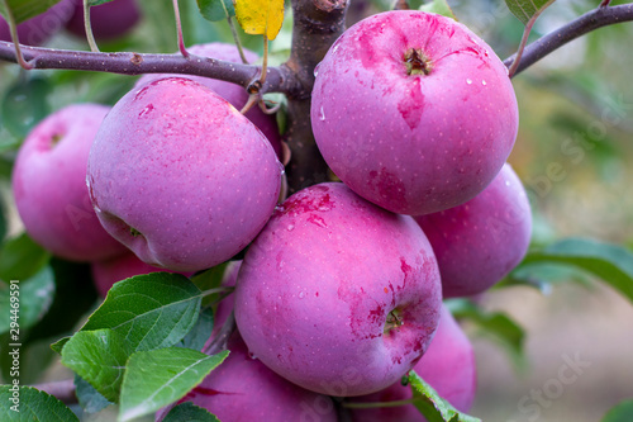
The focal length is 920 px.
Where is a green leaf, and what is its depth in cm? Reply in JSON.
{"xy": [150, 309], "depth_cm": 35.6}
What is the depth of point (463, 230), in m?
0.398
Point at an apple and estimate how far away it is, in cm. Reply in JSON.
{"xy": [337, 292], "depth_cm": 33.7}
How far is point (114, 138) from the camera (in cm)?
33.8
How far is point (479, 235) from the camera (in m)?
0.399
